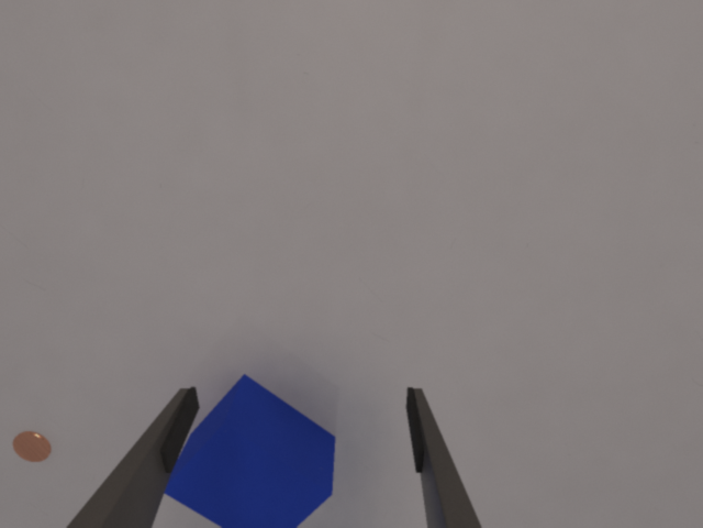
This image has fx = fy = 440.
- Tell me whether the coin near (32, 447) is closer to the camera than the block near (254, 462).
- Nope.
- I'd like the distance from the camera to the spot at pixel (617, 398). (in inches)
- Close to 10.6 inches.
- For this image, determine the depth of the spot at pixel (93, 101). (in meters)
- Its depth is about 0.215 meters.
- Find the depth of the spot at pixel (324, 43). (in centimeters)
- I'd say 20.5 centimeters.
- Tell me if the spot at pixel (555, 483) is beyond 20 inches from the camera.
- Nope.
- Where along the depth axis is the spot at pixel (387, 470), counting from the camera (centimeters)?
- The spot at pixel (387, 470) sits about 28.8 centimeters away.
